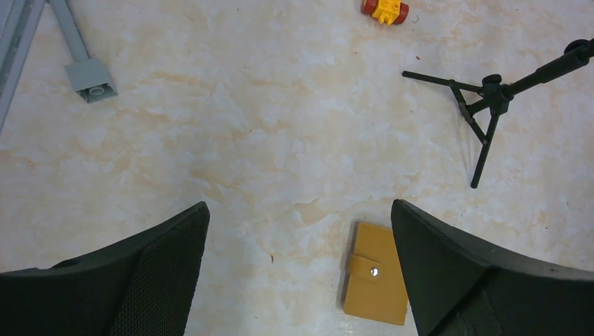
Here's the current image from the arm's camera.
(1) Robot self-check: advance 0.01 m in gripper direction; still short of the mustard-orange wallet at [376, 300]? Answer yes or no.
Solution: Yes.
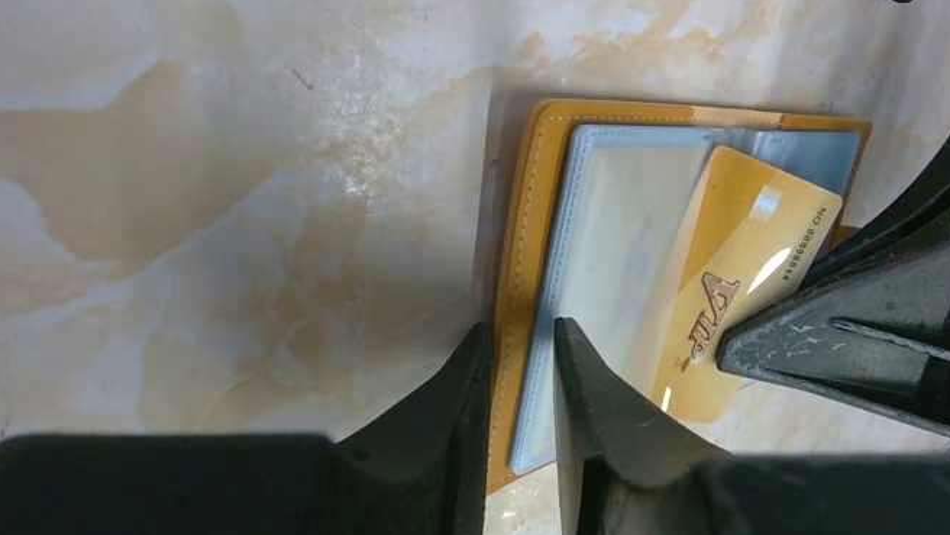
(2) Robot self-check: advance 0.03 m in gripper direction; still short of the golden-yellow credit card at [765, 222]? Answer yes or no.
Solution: Yes.
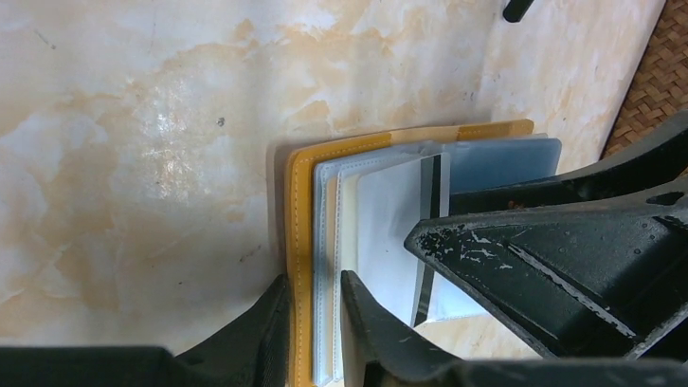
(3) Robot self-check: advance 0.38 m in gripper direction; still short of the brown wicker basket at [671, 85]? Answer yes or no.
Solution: No.
